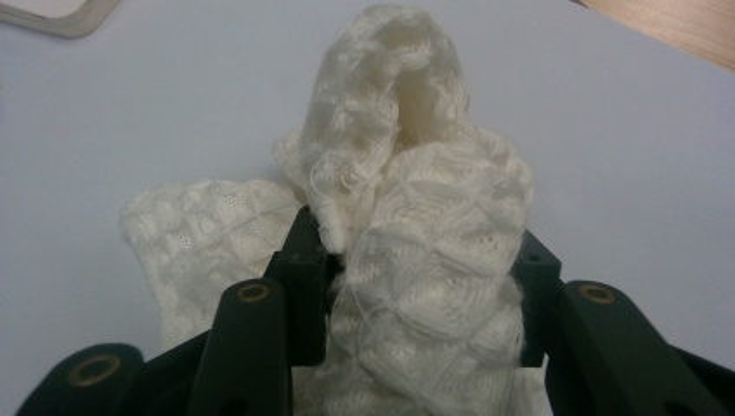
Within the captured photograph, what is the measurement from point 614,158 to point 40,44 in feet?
0.818

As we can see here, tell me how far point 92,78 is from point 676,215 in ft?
0.789

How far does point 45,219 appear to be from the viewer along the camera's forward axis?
131 mm

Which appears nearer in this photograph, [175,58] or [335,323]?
[335,323]

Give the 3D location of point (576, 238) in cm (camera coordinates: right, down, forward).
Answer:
(7.6, 1.1, 13.6)

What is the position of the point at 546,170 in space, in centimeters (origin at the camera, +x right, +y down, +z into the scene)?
(7.1, -1.4, 14.7)

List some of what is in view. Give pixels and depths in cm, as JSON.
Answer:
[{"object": "cloth", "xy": [389, 111], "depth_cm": 8.7}]

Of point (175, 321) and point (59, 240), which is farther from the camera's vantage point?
point (59, 240)

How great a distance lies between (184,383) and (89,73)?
0.514 ft

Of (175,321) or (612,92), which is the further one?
(612,92)

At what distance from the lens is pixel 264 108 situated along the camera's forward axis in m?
0.155

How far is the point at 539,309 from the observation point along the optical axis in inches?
2.98

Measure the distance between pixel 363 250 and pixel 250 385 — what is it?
0.033 m

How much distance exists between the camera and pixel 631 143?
0.155 m

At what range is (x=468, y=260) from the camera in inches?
2.80

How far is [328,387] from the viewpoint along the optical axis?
77mm

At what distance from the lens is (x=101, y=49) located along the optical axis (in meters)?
0.165

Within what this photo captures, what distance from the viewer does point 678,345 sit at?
12.2cm
